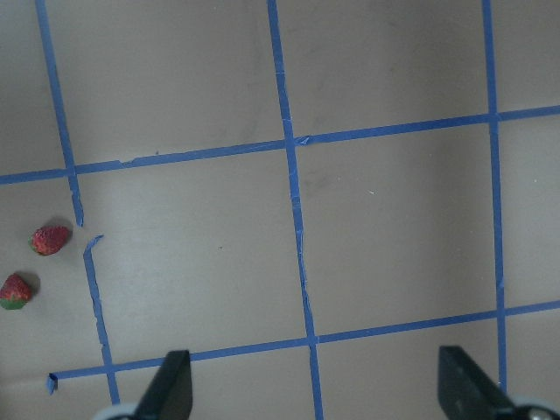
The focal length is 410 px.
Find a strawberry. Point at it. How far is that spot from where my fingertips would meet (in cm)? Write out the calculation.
Where the fingertips would meet: pixel (312, 357), depth ≈ 16.0 cm
Strawberry: pixel (47, 240), depth ≈ 43.2 cm
Ahead = object depth − fingertip depth = 43.2 − 16.0 = 27.2 cm
Right of the fingertips ≈ -26.1 cm
Down from the fingertips ≈ -2.7 cm
Straight-line distance = √(ahead² + right² + down²) = √(27.2² + (-26.1)² + (-2.7)²) = 37.8 cm
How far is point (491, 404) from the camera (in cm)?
11.0
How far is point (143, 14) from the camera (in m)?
0.429
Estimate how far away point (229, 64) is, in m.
0.442
